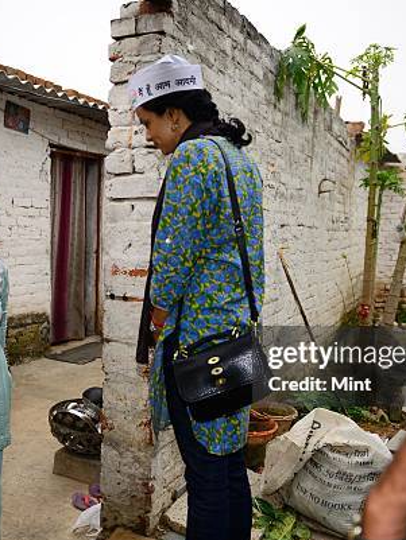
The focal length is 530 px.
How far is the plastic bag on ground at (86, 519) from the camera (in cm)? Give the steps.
Edges: (95, 504), (95, 535)
Actual span ~ 18.5 cm
Apparent span = 535 - 504 = 31 px
Distance from the camera = focal length * actual span / apparent span = 530 * 18.5 / 31 = 316.3 cm
